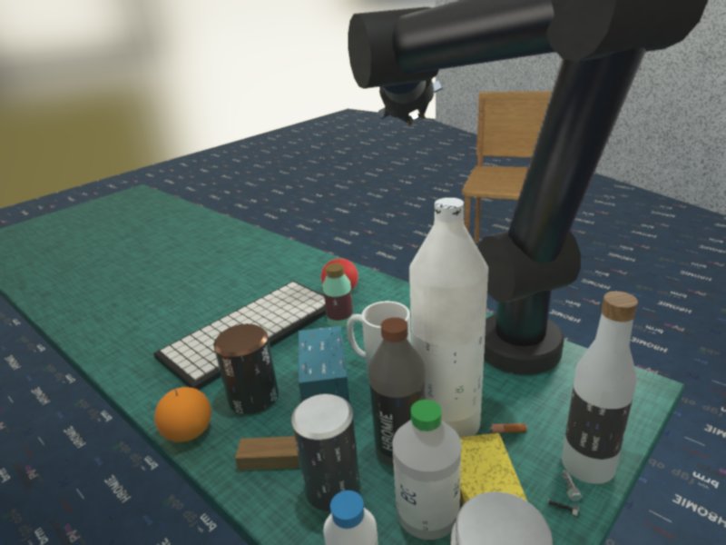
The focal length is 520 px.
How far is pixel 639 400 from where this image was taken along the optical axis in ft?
2.321

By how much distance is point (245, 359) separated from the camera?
0.687 metres

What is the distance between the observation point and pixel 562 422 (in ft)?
2.236

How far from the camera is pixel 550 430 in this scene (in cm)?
67.2

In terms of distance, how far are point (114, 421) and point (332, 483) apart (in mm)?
1695

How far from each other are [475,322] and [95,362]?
2.123 ft

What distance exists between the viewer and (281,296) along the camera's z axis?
3.224ft

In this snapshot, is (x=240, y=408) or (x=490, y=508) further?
(x=240, y=408)

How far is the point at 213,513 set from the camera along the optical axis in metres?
1.576

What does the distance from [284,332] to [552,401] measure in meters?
0.435

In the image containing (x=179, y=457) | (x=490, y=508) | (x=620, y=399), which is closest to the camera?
(x=490, y=508)

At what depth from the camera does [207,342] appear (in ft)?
2.845

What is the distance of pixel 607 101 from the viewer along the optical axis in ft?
1.738

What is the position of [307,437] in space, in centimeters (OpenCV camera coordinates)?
(-5.7, 16.9, 53.3)

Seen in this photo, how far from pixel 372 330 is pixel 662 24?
46.4 centimetres

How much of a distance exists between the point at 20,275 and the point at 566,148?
117.9 centimetres

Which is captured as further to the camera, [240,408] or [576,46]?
[240,408]

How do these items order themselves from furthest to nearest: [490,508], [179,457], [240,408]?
[240,408], [179,457], [490,508]

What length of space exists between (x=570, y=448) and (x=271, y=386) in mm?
395

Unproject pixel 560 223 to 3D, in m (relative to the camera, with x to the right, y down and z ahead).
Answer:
(0.246, -0.060, 0.646)

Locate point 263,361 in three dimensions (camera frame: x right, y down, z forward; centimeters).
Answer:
(-13.5, 12.2, 70.7)

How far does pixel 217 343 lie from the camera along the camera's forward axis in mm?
702
